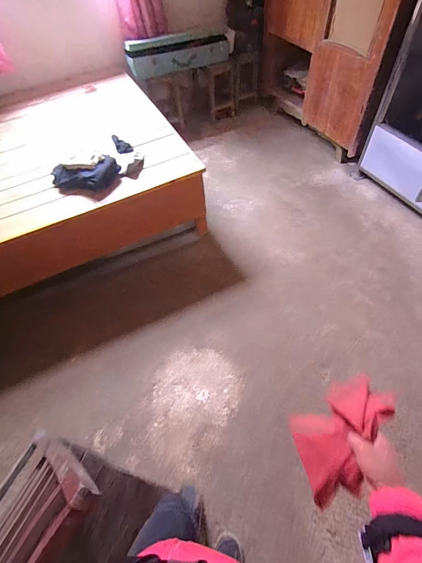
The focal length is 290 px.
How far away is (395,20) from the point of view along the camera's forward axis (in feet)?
4.44

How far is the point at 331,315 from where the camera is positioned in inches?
55.96

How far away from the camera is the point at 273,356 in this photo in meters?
1.35

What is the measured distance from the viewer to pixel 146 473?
1.09m

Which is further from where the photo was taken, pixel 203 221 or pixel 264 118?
pixel 264 118

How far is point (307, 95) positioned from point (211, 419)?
2195 millimetres

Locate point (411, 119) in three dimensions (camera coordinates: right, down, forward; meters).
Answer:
(1.144, -0.921, 1.637)

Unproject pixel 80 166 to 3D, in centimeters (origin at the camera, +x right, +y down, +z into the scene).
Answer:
(-60.9, -53.4, 133.8)

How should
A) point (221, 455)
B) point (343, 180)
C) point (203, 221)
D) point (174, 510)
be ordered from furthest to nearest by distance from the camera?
point (343, 180) → point (203, 221) → point (221, 455) → point (174, 510)

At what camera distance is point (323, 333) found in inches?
54.37

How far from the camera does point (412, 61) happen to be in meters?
1.46

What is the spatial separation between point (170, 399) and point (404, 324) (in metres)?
1.18

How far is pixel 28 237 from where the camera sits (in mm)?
1353

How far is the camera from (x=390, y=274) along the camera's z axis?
1.54 meters

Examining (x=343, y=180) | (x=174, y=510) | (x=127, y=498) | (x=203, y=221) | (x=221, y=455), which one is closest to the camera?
(x=174, y=510)

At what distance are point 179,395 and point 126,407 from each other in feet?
0.77

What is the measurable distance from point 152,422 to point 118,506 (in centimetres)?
48.4

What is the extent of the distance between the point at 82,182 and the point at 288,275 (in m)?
1.13

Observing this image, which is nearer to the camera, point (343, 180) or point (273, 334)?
point (273, 334)

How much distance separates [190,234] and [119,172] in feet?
1.85

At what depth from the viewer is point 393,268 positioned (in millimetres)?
1557

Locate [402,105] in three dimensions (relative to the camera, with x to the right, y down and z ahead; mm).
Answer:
(1072, -985, 1608)

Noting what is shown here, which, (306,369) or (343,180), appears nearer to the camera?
(306,369)
